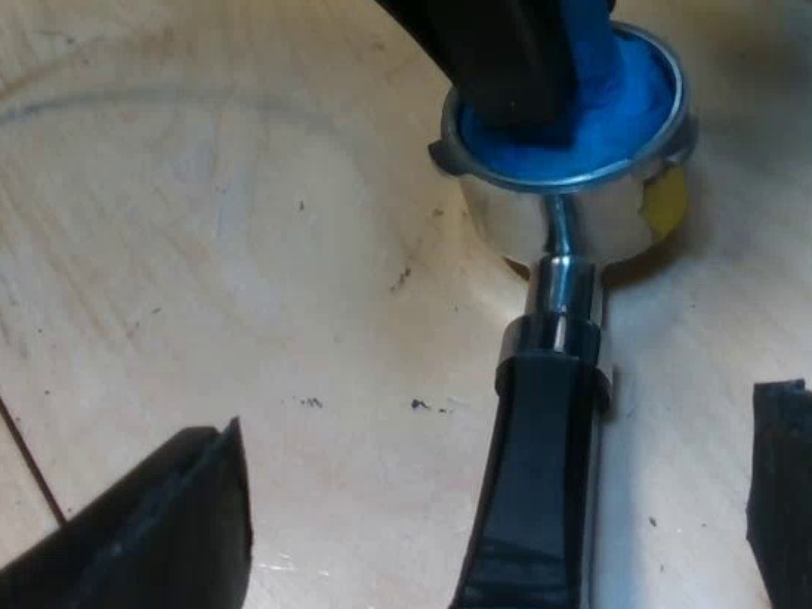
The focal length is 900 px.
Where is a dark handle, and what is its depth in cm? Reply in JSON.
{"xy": [531, 541], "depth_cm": 17.2}
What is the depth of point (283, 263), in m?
0.250
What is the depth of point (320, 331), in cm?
23.6
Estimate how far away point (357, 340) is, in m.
0.233
